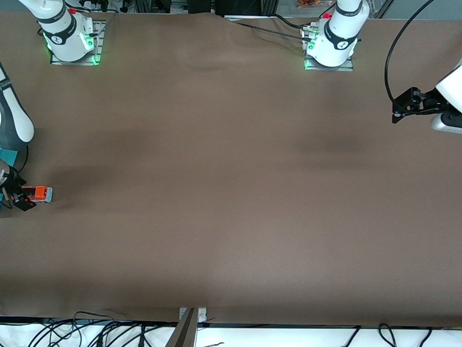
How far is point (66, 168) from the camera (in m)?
1.113
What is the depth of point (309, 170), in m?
1.107
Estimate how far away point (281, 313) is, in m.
0.963
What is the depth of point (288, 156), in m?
1.126
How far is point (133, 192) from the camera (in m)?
1.084
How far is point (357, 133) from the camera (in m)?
1.154
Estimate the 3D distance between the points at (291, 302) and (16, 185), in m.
0.888
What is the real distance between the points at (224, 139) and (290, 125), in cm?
25.2
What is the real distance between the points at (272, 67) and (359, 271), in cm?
80.1
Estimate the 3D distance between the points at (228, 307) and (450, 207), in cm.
82.7
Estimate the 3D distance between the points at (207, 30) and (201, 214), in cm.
75.5
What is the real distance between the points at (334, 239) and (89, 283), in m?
0.802
